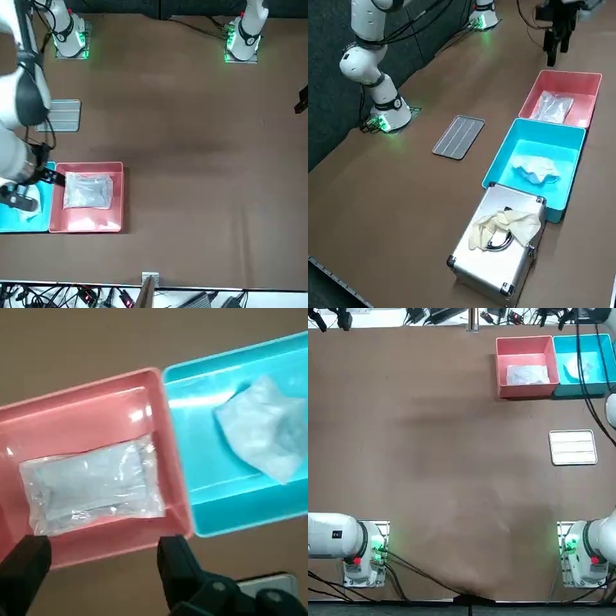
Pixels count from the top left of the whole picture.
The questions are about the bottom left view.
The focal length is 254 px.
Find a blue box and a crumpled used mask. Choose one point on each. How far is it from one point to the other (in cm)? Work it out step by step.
Blue box: pixel (203, 414), depth ≈ 43.1 cm
Crumpled used mask: pixel (266, 435), depth ≈ 42.6 cm
Difference in the image plane ≈ 11.2 cm
Depth difference = 43.1 - 42.6 = 0.5 cm
Straight-line distance = sqrt(difference in the image plane^2 + depth difference^2) = sqrt(11.2^2 + 0.5^2) = 11.2 cm
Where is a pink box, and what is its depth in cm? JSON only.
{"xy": [67, 426], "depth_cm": 43.3}
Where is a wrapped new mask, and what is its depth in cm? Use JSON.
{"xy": [92, 487], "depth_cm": 42.1}
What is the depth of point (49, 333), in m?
0.408
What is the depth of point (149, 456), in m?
0.416
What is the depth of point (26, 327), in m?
0.407
